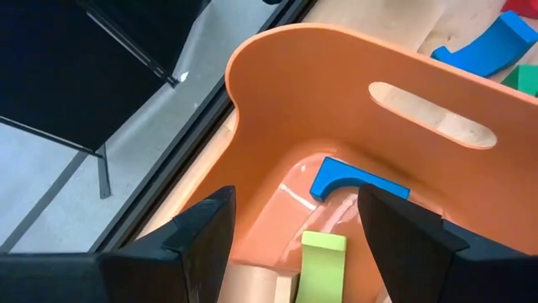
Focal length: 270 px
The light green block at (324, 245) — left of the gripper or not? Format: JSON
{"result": false}
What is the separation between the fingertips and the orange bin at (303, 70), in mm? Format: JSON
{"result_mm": 77}
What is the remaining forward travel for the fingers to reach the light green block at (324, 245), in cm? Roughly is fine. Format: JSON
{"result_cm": 5}
